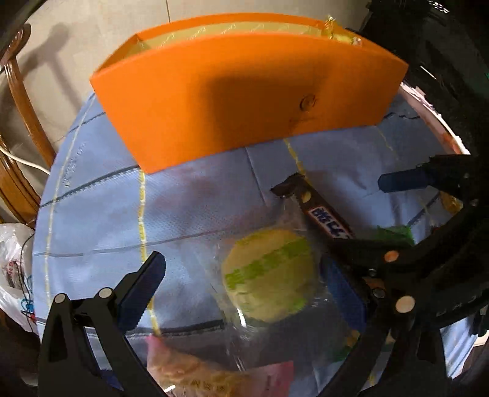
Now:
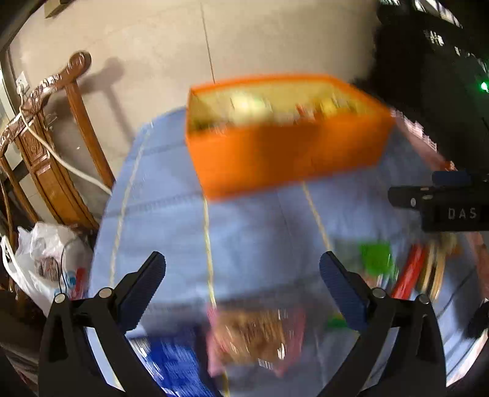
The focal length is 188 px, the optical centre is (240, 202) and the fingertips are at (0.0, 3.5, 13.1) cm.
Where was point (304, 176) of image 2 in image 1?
[285, 135]
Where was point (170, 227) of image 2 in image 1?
[98, 215]
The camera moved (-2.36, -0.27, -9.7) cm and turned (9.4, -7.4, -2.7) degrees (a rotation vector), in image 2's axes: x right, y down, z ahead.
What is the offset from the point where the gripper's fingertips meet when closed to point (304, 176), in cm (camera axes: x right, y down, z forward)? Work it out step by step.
In image 1: (285, 135)
Lens distortion: too large to triangulate
Estimated depth ≈ 28.2 cm
Right of the camera ≈ 10.0 cm
Down from the camera ≈ -4.1 cm
From the fingertips = (right, down, depth) - fingertips = (10.0, -4.1, 28.2) - (0.0, 3.5, 13.1) = (10.0, -7.6, 15.1) cm
Between the fingers? no
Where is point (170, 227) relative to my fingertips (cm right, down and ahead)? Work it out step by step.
In image 1: (98, 215)
Lens distortion: too large to triangulate
Estimated depth ≈ 26.7 cm
Right of the camera ≈ -10.5 cm
Down from the camera ≈ 3.7 cm
From the fingertips = (right, down, depth) - fingertips = (-10.5, 3.7, 26.7) - (0.0, 3.5, 13.1) = (-10.5, 0.2, 13.6) cm
Between the fingers? no
